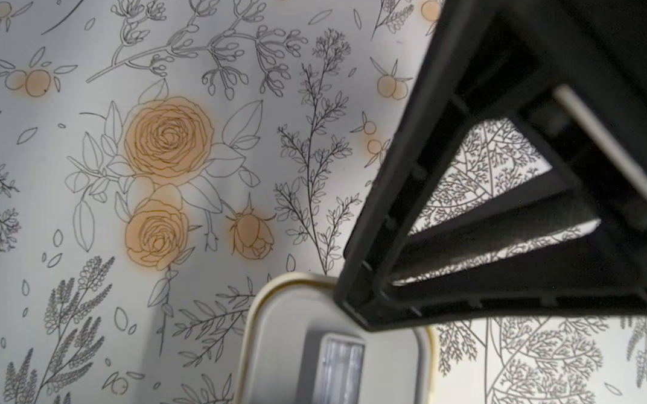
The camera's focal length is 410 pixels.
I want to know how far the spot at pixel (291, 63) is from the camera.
About 0.197 metres.

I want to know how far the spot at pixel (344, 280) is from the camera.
About 0.105 metres.

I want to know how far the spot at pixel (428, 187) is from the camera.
About 0.079 metres.

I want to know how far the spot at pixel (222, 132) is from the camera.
About 0.186 metres.

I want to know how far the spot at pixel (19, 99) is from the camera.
About 0.184 metres.

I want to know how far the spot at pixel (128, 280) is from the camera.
About 0.167 metres.

